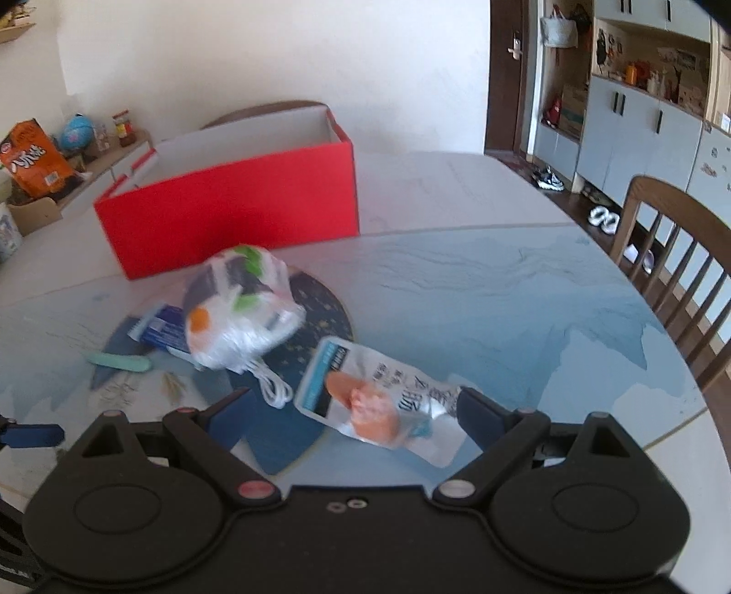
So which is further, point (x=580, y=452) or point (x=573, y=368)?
Point (x=573, y=368)
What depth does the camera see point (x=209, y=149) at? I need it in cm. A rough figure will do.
43cm
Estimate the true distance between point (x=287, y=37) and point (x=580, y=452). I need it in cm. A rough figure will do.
123cm
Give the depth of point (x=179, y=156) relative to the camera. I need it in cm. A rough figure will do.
42cm
